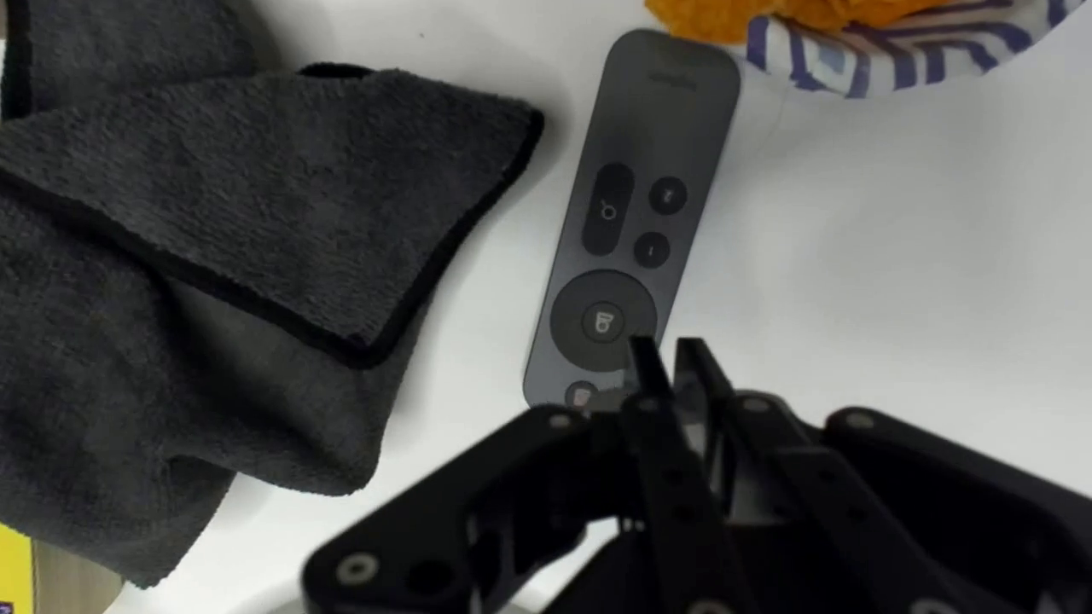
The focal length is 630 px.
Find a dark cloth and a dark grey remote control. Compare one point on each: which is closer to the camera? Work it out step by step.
Dark cloth: at (281, 196), depth ≈ 18.4 cm
Dark grey remote control: at (634, 217), depth ≈ 22.4 cm
Comparison: 18.4 < 22.4
Closer to the camera: dark cloth
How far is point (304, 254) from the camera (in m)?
0.191
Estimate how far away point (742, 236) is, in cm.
22.9
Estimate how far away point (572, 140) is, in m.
0.219
